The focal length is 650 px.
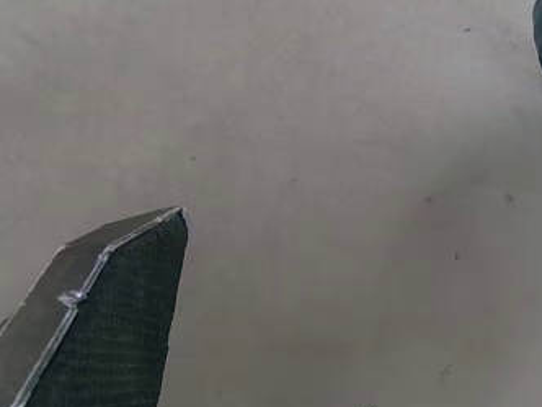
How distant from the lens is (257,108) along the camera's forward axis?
0.527 feet

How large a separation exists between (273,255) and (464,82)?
0.07 metres

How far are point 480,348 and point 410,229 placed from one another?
3.0 centimetres

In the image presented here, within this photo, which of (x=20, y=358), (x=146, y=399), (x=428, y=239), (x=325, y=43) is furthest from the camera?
(x=325, y=43)

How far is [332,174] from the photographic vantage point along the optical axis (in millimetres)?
150

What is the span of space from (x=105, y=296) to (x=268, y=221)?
0.07 metres

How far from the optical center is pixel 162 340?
0.301ft

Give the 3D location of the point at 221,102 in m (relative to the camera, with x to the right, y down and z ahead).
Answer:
(-0.012, -0.025, 0.162)

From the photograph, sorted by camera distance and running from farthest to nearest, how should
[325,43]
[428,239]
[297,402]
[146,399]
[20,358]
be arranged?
[325,43] > [428,239] > [297,402] > [146,399] > [20,358]

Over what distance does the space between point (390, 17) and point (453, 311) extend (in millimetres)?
92

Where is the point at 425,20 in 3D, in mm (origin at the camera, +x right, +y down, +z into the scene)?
(45, -53, 180)

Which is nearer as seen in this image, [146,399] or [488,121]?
[146,399]

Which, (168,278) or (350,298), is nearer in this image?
(168,278)

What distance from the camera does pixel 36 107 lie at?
0.524ft

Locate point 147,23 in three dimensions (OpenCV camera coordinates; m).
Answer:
(-0.033, -0.049, 0.177)

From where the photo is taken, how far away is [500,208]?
14.5cm

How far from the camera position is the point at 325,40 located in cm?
17.5

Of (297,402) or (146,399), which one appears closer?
(146,399)

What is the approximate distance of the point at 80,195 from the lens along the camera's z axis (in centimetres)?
14.6

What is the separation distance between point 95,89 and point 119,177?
0.03 meters

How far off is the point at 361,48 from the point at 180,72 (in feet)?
0.16

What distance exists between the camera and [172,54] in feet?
0.56

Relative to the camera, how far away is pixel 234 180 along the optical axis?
149 millimetres
